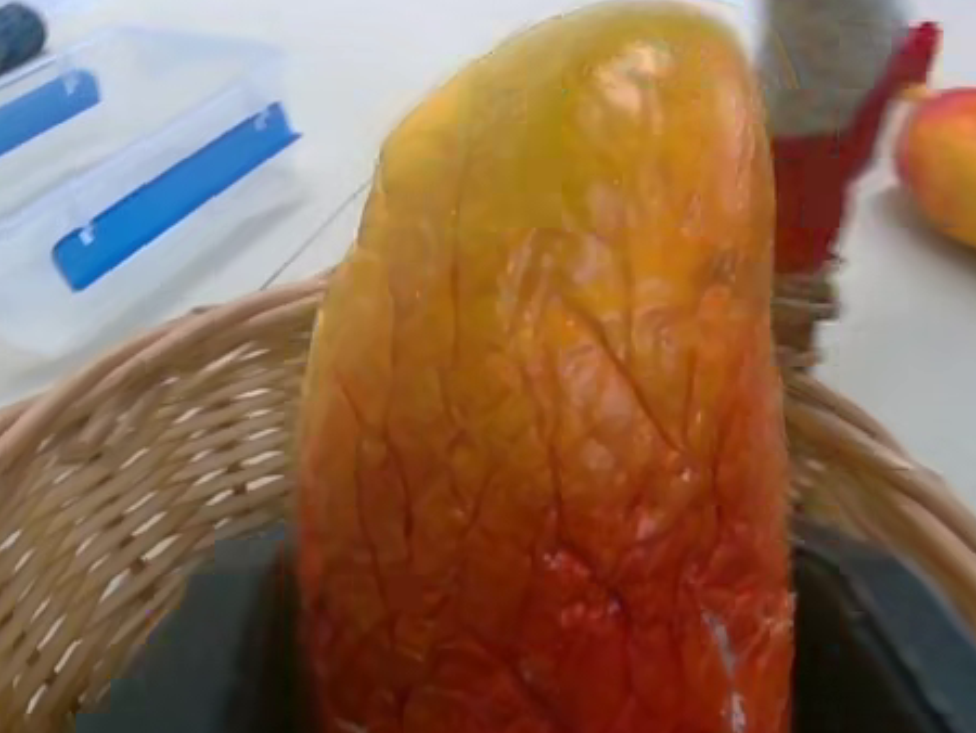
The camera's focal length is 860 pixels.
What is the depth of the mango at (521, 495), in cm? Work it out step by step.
Physical span ≈ 3.9 cm
Endpoints: (296, 495), (786, 495)
Apparent span = 786 - 296 = 490 px
Depth = focal length × physical span / apparent span = 860 × 3.9 / 490 = 6.8 cm
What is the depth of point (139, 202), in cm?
38.2
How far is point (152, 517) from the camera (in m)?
0.219
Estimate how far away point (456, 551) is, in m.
0.064
